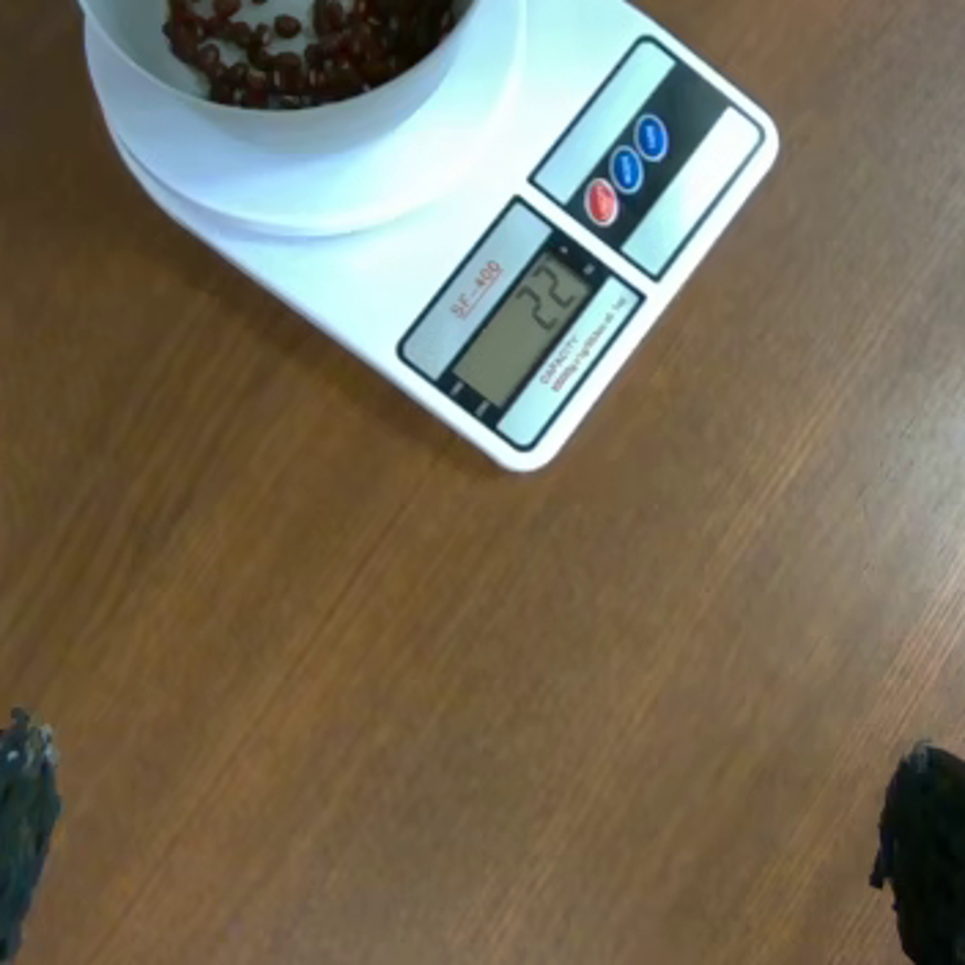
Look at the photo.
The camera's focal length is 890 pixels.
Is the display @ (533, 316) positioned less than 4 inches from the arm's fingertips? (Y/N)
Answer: N
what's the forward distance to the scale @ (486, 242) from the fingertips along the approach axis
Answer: 9.0 inches
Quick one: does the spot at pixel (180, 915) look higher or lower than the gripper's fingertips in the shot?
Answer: lower
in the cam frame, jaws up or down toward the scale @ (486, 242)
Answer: up
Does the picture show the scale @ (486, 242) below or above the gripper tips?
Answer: above
